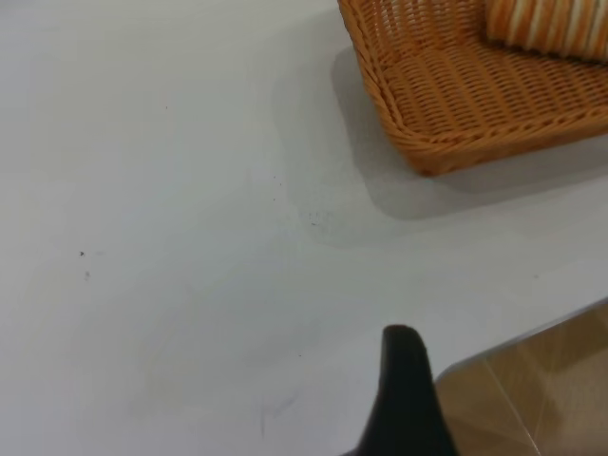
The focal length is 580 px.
For the spot at pixel (236, 201) versus the spot at pixel (166, 57), closer to the camera is the spot at pixel (236, 201).
The estimated depth of the spot at pixel (151, 152) from the camera is 0.540 meters.
In camera coordinates, the spot at pixel (97, 195) has a depth of 0.522 meters.
The distance from the spot at pixel (75, 38) to the spot at pixel (151, 152) is 0.176 meters.
